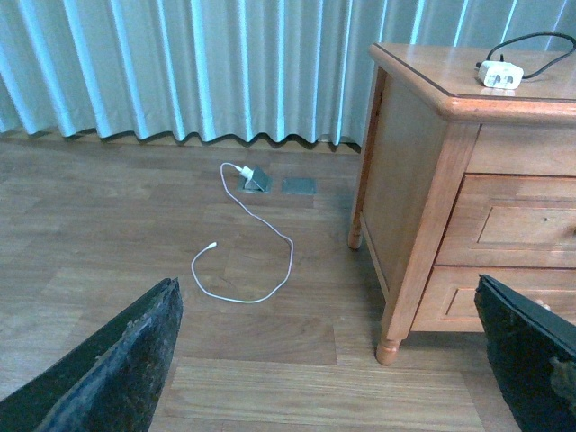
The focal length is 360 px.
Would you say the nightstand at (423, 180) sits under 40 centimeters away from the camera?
No.
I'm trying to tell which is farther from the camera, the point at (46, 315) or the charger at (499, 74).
point at (46, 315)
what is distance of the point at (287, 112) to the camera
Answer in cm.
153.6
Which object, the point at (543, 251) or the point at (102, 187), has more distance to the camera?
point at (102, 187)
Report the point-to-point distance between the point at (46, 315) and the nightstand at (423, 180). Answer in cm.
82.1
